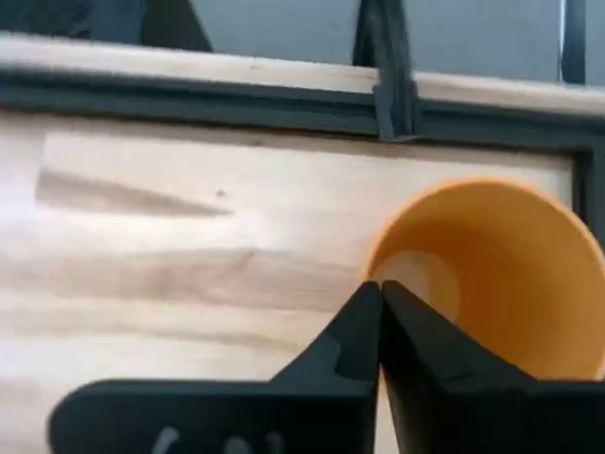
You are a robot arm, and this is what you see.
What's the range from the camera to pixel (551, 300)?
137 mm
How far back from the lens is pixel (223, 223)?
240 mm
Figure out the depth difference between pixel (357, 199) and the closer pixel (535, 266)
99 mm
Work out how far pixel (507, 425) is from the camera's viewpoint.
38 mm
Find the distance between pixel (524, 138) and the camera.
227 mm
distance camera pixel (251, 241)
238 mm
